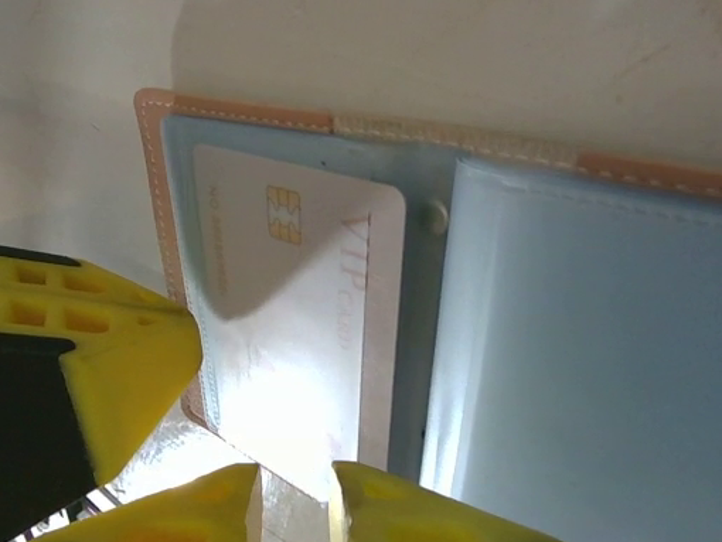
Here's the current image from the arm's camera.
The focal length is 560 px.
In the camera's picture, would you move the gripper up or down to point at the white credit card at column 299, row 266?
up
Quick one: depth of the white credit card? [cm]
11.4
